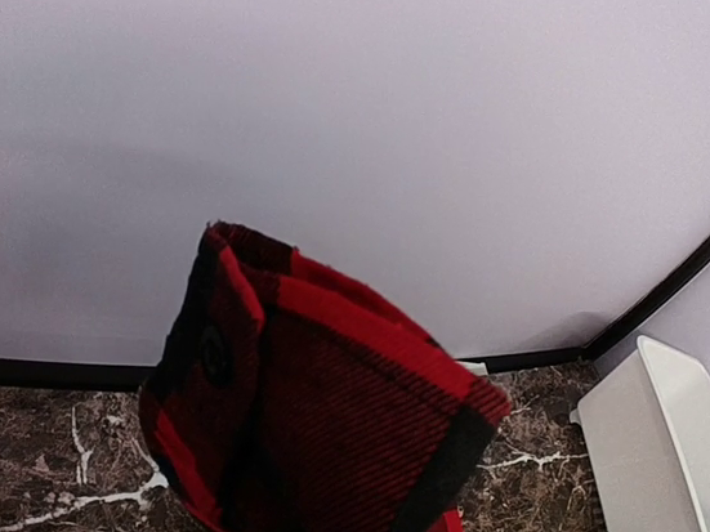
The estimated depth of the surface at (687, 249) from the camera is 616 mm.
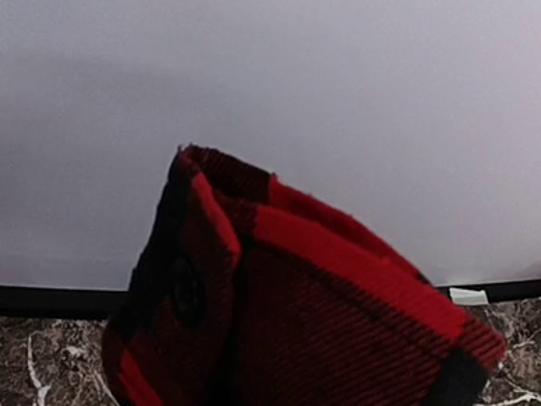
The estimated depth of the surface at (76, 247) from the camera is 355 mm.
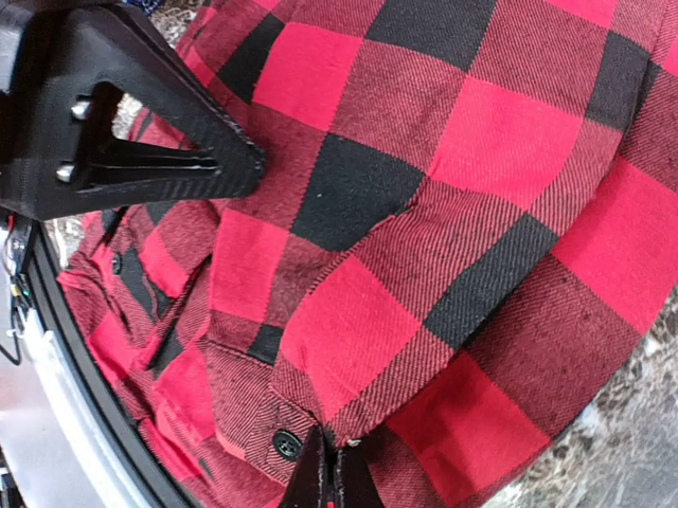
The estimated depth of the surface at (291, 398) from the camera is 103 mm.
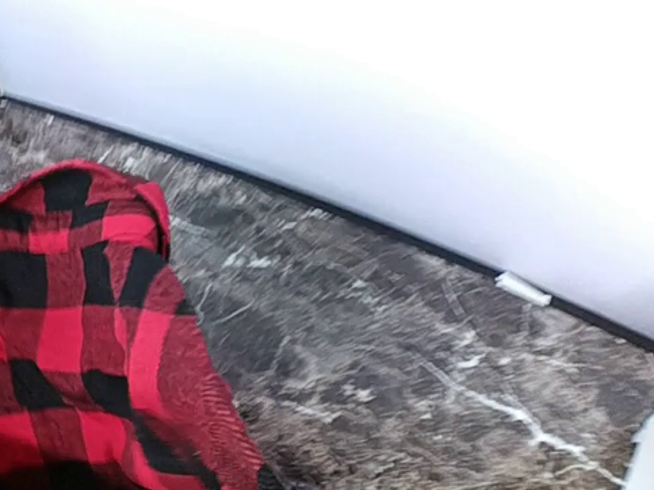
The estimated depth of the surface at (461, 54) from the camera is 346 mm.
